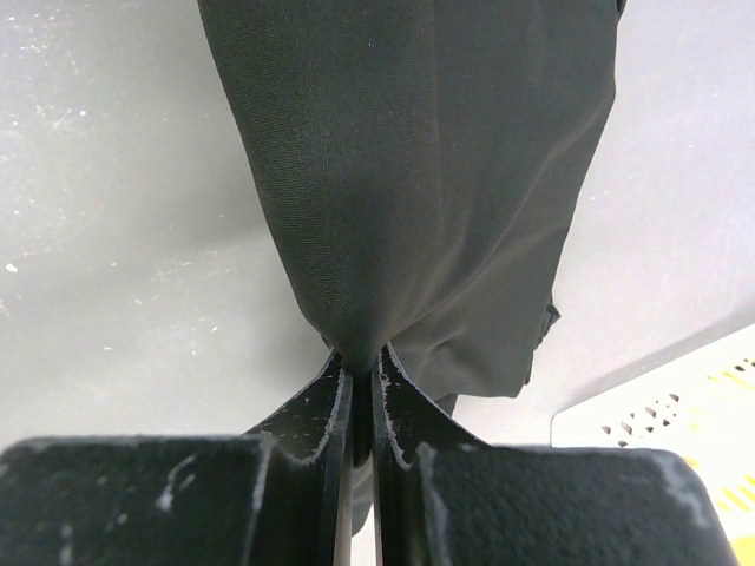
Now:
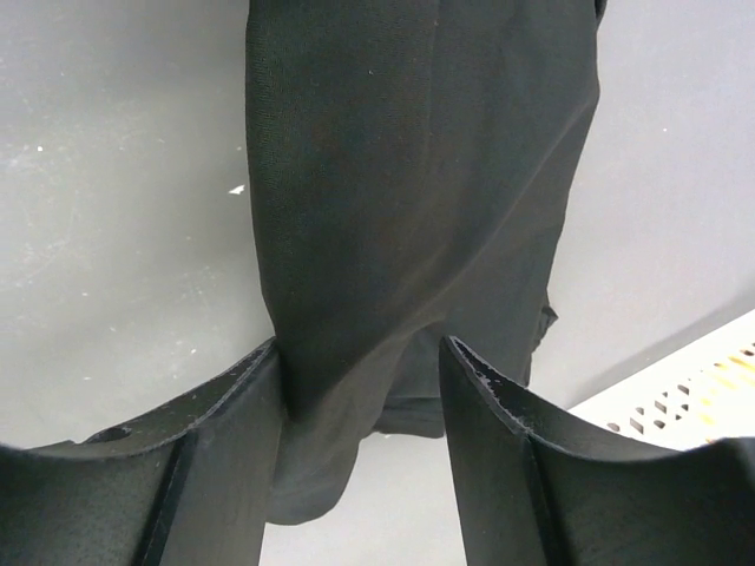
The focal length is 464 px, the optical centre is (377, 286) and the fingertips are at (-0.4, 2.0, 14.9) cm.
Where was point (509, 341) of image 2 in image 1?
[512, 340]
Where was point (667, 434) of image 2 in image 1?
[653, 437]
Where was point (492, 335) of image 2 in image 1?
[497, 334]
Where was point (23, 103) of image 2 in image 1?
[70, 64]
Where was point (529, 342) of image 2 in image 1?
[532, 341]
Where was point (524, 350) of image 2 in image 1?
[527, 349]
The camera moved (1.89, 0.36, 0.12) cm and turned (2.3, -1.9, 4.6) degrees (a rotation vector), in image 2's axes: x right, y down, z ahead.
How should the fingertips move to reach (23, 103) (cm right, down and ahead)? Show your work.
Match in image 1: (70, 64)
Lens distortion: small
Without the rotation = (70, 64) rotated by (-2.3, 1.9, -4.6) degrees = (81, 114)
Shift in x = 81 − 23 = 58 px
Pixels from centre = 81 − 377 = -296 px
Depth = (focal length × move right − pixels from centre × move ahead) ÷ shift = (464 × 1.89 − (-296) × 0.12) ÷ 58 = (876.96 − (-35.52)) ÷ 58 = 912.48 ÷ 58 = 15.7 cm
Right of the camera ≈ -12.2 cm
Down from the camera ≈ -6.3 cm
From the fingertips = (right, down, depth) − fingertips = (-12.2, -6.3, 15.7) − (-0.4, 2.0, 14.9) = (-11.8, -8.3, 0.8) cm
Would the fingertips close on that exact spot? no
